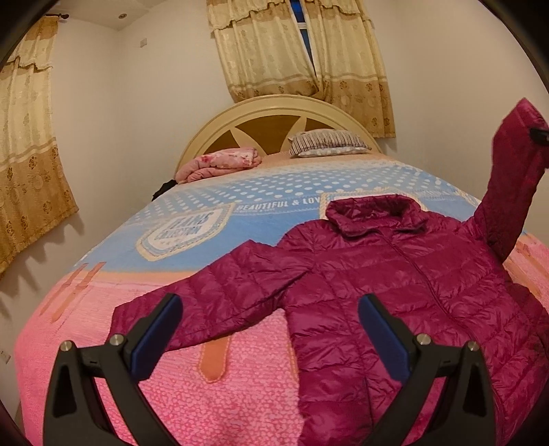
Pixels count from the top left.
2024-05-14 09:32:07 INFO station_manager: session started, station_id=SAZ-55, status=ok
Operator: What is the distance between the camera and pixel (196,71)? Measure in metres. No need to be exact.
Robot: Around 1.4 m.
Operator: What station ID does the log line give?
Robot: SAZ-55
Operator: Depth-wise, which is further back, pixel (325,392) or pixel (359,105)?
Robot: Pixel (359,105).
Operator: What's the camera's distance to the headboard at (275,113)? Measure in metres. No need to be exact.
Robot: Around 1.5 m.
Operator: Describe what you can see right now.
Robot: A maroon quilted puffer jacket is spread out on a bed with a pink and blue patterned cover, in a room with pale walls and gold-toned curtains, with your grippers in the foreground.
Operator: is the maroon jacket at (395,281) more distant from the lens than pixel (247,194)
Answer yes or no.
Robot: No.
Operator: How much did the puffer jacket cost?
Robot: Can't tell from the photo.
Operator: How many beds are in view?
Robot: One bed.
